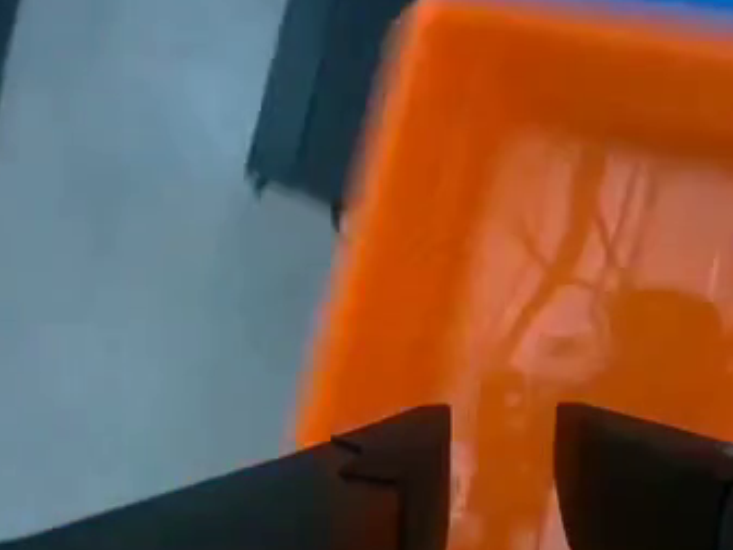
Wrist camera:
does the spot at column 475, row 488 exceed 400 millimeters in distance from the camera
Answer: no
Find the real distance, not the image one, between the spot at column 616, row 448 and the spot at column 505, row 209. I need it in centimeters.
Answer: 13.0 centimeters
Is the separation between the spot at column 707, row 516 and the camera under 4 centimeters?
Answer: no
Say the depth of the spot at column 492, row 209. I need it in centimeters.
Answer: 20.3 centimeters
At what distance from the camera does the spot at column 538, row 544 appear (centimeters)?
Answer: 19.2 centimeters
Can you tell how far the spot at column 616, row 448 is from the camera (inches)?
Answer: 3.0 inches
